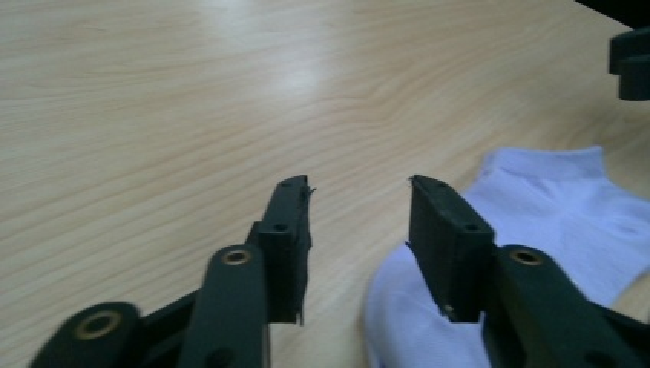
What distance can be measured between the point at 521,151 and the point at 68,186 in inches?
10.56

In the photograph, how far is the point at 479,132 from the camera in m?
0.230

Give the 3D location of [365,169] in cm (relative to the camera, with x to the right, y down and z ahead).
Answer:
(2.4, -0.9, 19.9)

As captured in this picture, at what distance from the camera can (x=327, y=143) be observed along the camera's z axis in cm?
20.9

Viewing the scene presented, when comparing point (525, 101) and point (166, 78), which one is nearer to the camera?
point (166, 78)

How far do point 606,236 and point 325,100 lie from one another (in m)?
0.185

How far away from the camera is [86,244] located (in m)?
0.154

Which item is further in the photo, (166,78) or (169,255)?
(166,78)

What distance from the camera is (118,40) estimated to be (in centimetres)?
25.2

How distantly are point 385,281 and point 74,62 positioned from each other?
9.99 inches

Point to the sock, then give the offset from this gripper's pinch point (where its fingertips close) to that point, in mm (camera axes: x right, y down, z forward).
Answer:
(554, 230), offset (116, 18, 67)

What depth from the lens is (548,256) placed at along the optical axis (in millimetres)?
68

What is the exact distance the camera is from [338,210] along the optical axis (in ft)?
0.589

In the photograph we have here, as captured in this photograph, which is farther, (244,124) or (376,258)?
(244,124)

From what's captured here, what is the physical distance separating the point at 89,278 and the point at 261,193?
86 millimetres

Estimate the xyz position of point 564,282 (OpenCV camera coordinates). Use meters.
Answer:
(0.044, 0.018, 0.061)

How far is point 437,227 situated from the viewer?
0.083m

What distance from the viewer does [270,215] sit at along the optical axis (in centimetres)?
8.1
